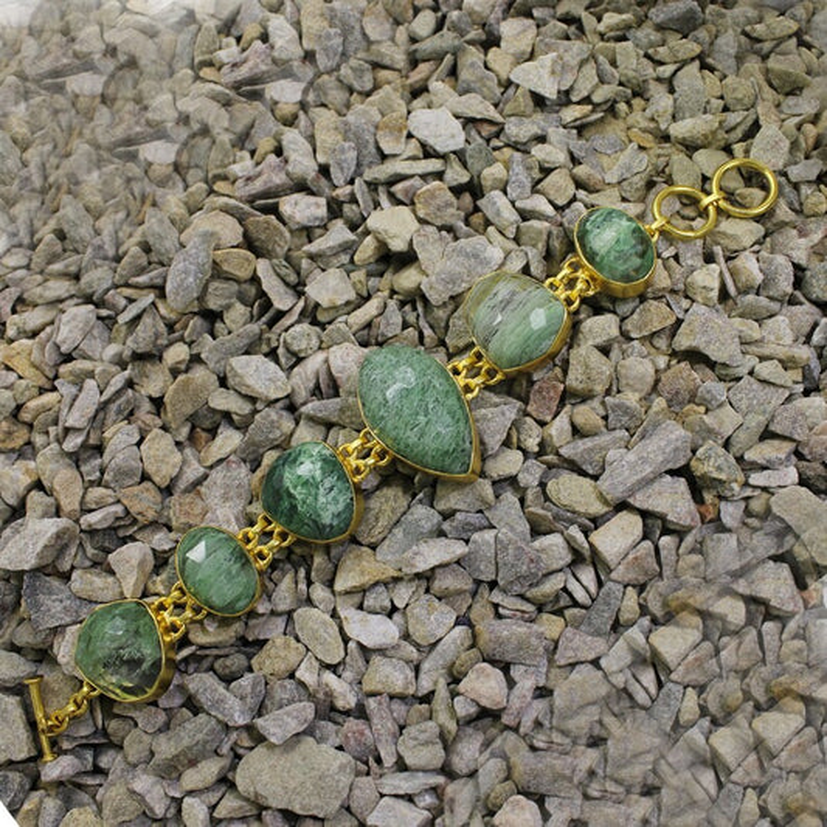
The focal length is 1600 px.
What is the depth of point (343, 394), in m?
0.35
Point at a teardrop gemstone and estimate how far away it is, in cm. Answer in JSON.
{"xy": [418, 411], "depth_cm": 34.2}
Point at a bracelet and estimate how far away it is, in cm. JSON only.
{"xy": [391, 432], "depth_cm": 34.1}
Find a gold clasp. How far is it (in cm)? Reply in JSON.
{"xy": [712, 202], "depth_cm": 36.9}
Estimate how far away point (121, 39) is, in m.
0.40
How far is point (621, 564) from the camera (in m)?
0.33
